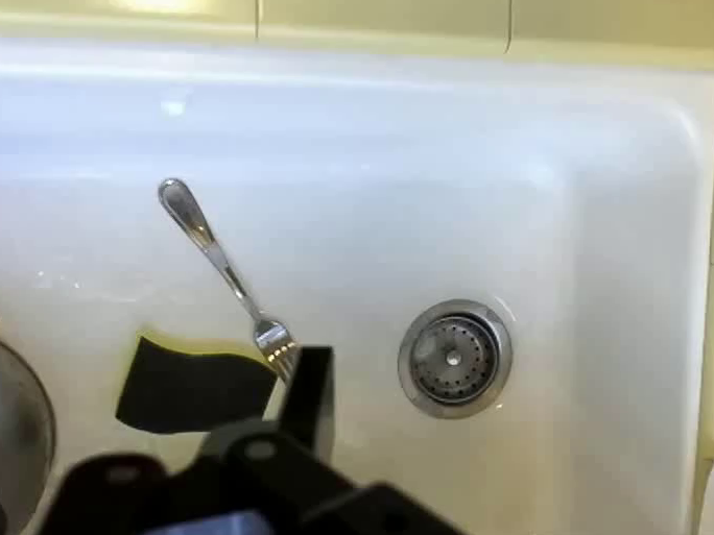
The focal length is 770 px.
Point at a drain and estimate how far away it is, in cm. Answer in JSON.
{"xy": [454, 357], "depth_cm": 71.0}
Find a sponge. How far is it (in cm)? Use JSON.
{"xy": [194, 387], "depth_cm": 64.2}
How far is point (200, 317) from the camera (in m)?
0.634
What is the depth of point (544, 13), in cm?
47.9
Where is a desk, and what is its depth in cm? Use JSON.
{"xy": [378, 8], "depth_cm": 45.0}
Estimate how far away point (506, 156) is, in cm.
68.0
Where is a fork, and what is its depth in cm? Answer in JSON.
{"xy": [218, 261], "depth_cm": 62.9}
